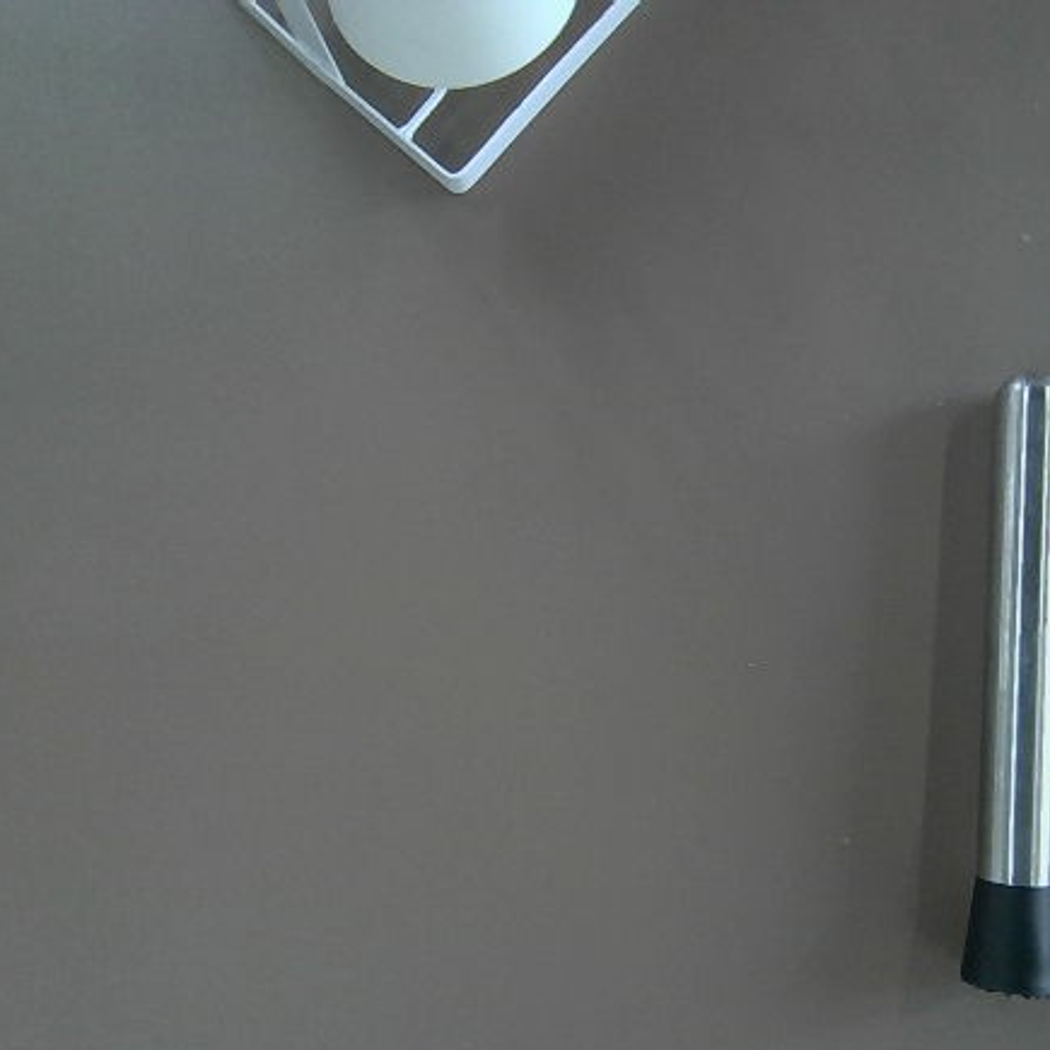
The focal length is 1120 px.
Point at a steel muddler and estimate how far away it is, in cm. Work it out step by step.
Location: (1022, 679)
Edge pixels: (1009, 995), (1024, 379)
Size in the image = √((1024 - 1009)² + (995 - 379)²) = 616 px
Real size ≈ 21.0 cm
Distance = focal length × real size / size in the image = 1120 × 21.0 / 616 = 38.2 cm
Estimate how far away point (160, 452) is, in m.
0.400
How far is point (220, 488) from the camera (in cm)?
39.9
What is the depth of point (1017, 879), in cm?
37.5
